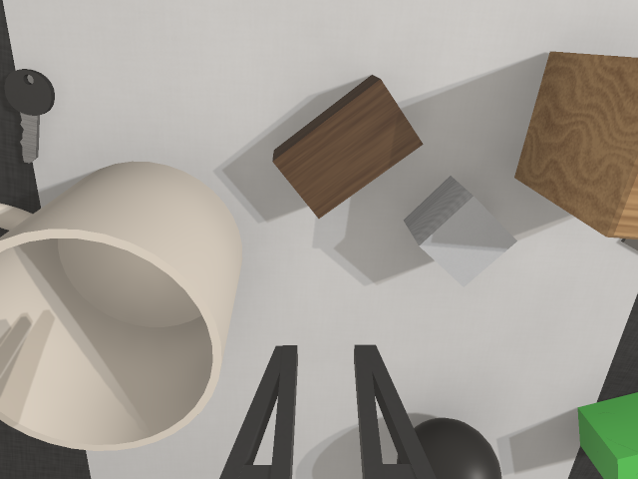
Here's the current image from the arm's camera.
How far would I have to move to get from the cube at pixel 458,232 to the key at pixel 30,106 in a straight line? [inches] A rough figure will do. 7
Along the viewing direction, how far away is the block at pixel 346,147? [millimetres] 195
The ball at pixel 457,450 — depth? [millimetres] 245
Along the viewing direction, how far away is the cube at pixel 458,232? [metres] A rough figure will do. 0.20
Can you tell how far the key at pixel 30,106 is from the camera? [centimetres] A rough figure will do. 20
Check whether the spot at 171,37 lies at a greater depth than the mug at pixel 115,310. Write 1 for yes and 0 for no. 0
